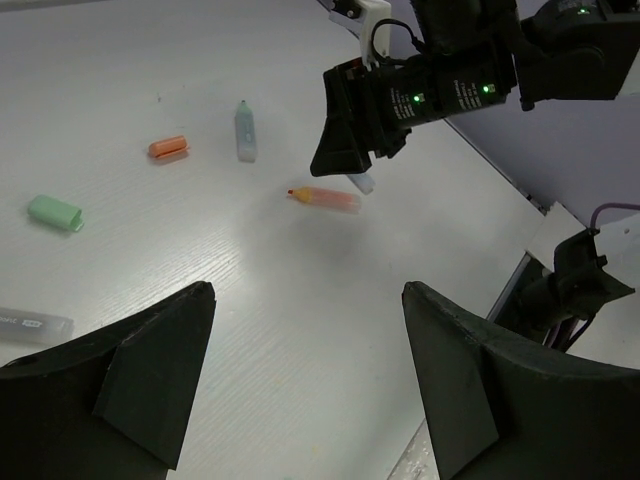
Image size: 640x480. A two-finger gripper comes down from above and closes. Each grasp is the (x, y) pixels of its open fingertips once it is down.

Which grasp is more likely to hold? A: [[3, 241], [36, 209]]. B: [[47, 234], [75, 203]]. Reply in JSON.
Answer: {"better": "B", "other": "finger_hits_object"}

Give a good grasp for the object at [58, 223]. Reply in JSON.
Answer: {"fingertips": [[42, 233], [68, 200]]}

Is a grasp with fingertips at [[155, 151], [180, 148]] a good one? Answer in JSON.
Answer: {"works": false, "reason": "too_narrow"}

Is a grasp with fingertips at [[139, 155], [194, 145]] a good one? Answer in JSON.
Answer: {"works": true}

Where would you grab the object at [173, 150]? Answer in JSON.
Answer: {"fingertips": [[160, 138], [176, 165]]}

